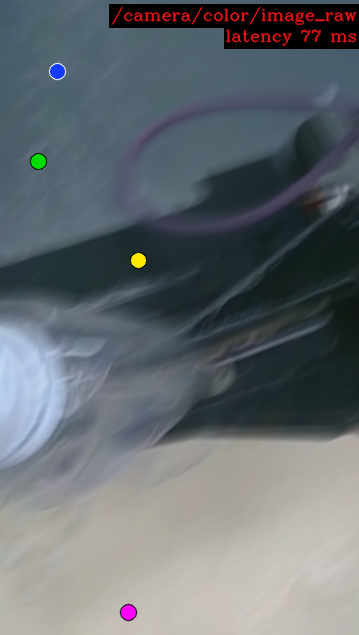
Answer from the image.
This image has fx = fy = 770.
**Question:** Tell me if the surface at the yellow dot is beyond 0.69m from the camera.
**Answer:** No

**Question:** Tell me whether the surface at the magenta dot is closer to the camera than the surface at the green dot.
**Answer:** Yes

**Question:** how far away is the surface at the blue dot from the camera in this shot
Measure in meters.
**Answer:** 0.590m

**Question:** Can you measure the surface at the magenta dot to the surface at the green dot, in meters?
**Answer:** 0.314m

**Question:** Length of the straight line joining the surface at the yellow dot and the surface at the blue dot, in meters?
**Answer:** 0.166m

